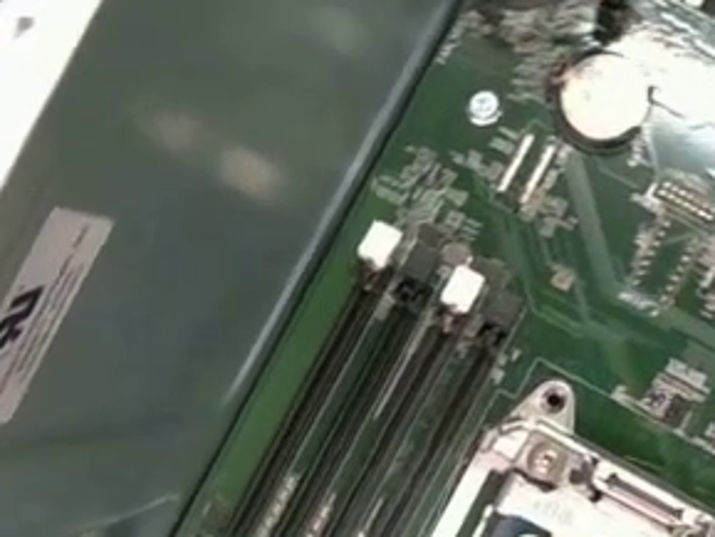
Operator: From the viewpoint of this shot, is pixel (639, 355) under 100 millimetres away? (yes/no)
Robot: No.
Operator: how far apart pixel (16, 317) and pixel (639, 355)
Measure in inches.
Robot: About 5.6 inches apart.
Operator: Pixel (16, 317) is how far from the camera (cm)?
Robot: 12.3 centimetres.
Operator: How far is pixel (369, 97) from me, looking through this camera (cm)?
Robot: Looks like 21.2 centimetres.
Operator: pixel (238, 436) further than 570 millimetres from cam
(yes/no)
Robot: No.
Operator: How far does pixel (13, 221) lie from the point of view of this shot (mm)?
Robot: It's roughly 112 millimetres from the lens.
